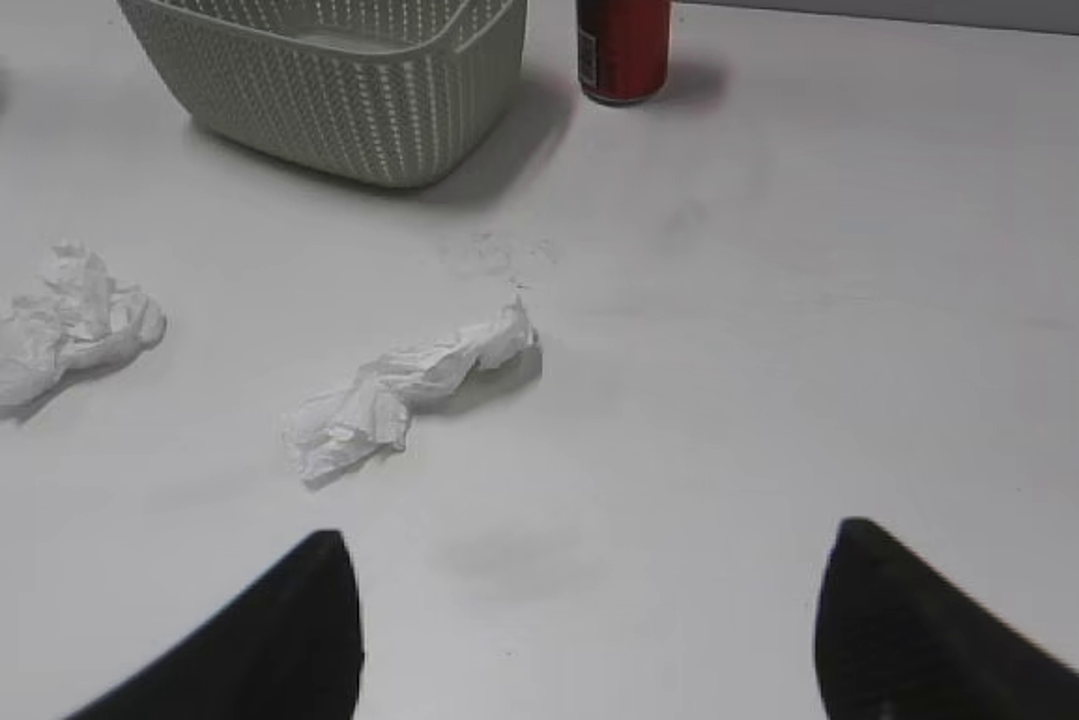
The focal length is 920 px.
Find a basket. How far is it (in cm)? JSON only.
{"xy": [376, 88], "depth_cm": 44.1}
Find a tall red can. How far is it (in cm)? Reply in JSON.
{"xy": [621, 27], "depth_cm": 51.7}
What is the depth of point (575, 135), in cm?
53.7
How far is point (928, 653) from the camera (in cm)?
9.0
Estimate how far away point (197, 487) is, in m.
0.384
